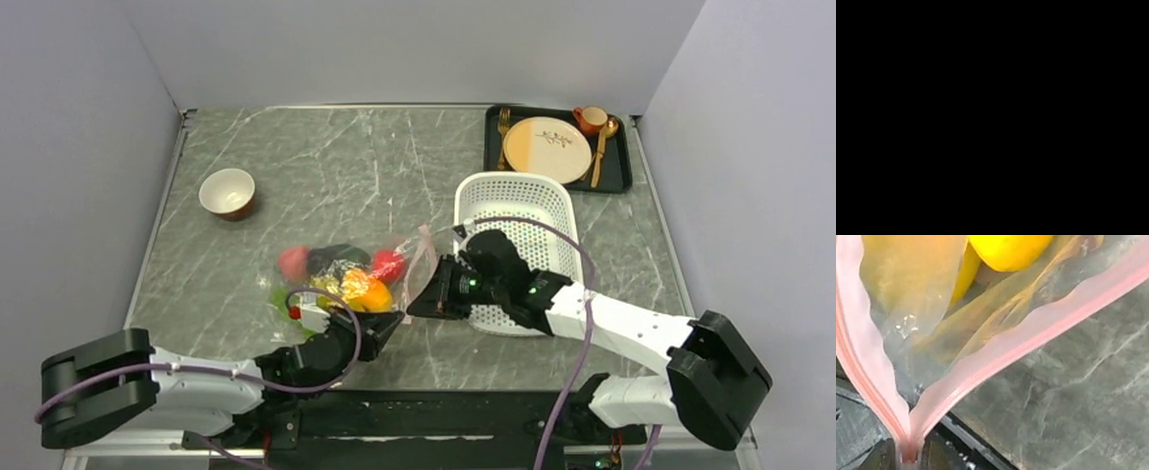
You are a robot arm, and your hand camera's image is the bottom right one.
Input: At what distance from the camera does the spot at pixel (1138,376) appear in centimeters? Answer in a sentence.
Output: Looking through the camera, the spot at pixel (1138,376) is about 21.7 centimetres away.
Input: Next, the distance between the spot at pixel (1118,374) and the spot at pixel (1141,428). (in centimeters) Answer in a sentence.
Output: As the crow flies, the spot at pixel (1118,374) to the spot at pixel (1141,428) is 2.6 centimetres.
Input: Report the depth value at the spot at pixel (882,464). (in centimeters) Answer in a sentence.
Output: Measured from the camera, the spot at pixel (882,464) is 11.5 centimetres away.
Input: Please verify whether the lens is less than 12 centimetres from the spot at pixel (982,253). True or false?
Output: False
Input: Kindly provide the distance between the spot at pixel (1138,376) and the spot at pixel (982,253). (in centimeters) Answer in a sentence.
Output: Measured in 3D, the distance from the spot at pixel (1138,376) to the spot at pixel (982,253) is 8.8 centimetres.
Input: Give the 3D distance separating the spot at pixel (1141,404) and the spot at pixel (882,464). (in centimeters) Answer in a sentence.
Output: Between the spot at pixel (1141,404) and the spot at pixel (882,464), the distance is 14.1 centimetres.
